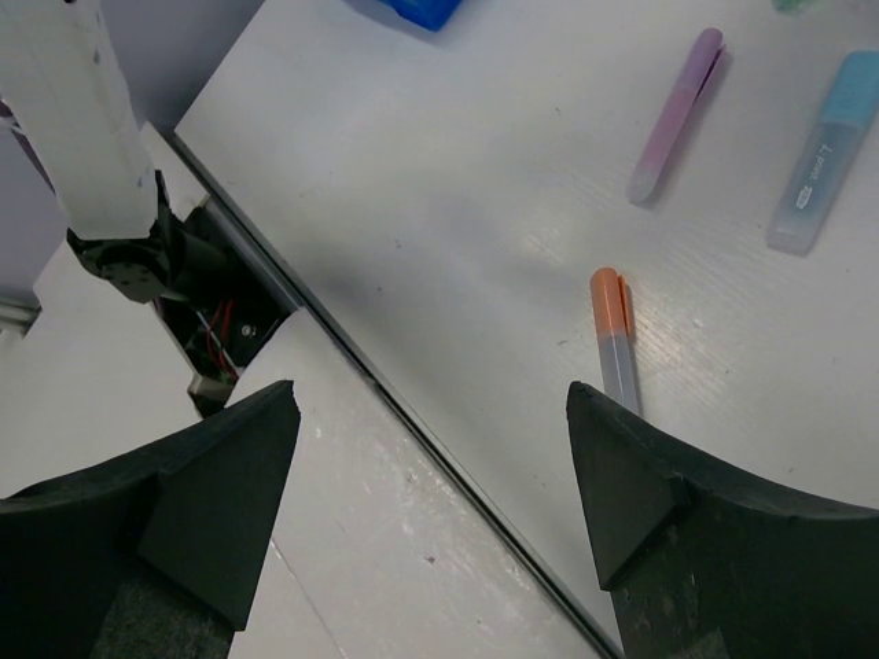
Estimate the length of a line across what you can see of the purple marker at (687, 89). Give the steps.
True size ≈ 12.1 cm
Edges: (633, 203), (717, 29)
Size in the image = sqrt((717 - 633)^2 + (203 - 29)^2) = 193 px
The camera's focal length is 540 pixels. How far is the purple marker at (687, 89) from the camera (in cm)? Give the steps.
Depth = focal length * true size / size in the image = 540 * 12.1 / 193 = 33.9 cm
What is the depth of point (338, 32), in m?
0.55
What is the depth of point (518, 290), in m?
0.38
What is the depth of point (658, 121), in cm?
35.1
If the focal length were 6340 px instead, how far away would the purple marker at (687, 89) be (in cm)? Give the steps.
Depth = focal length * true size / size in the image = 6340 * 12.1 / 193 = 397.5 cm
